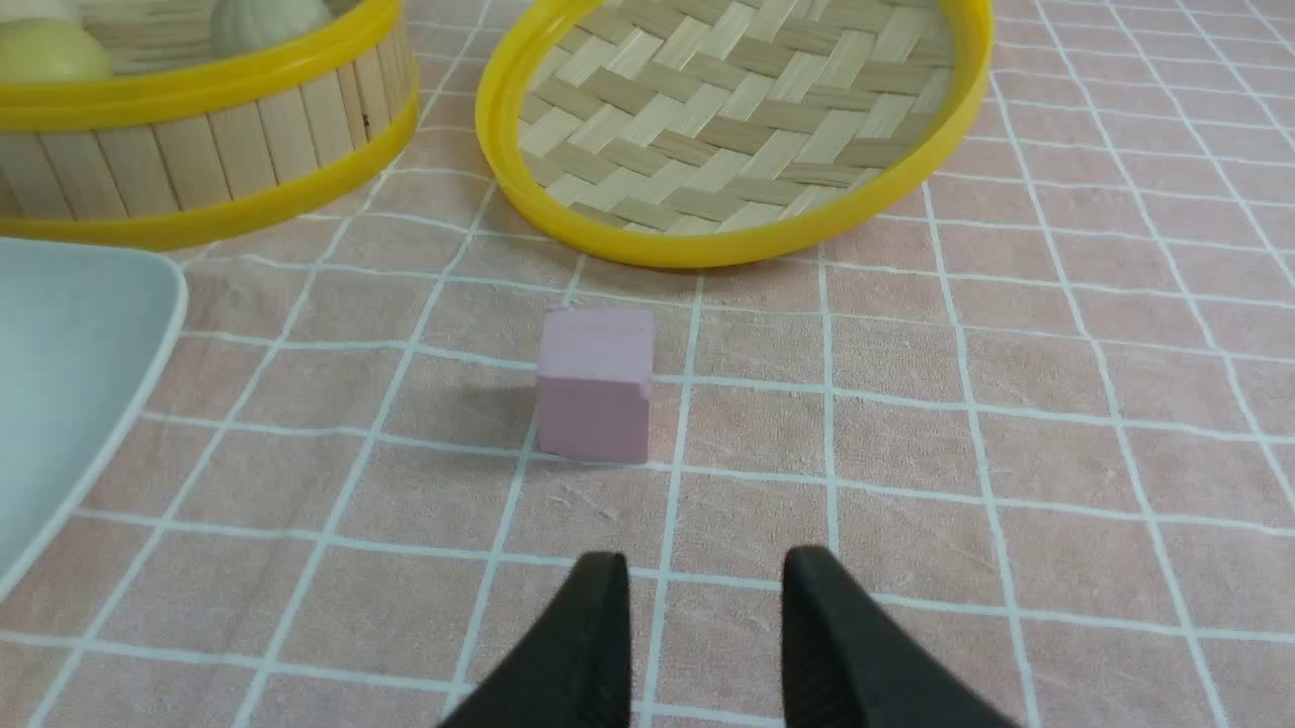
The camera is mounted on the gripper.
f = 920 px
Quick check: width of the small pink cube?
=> Approximately 3.3 centimeters
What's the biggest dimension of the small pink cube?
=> Approximately 4.7 centimeters
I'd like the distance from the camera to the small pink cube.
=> Approximately 27.4 centimeters
